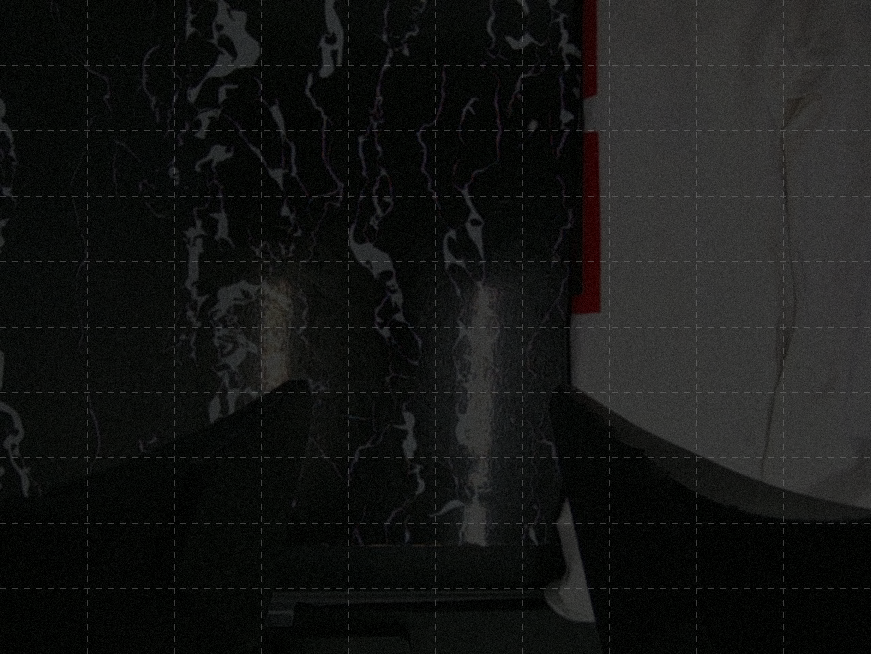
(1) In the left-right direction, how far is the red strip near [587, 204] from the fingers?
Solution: 3 in right
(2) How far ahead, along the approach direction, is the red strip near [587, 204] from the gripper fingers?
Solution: 7 in
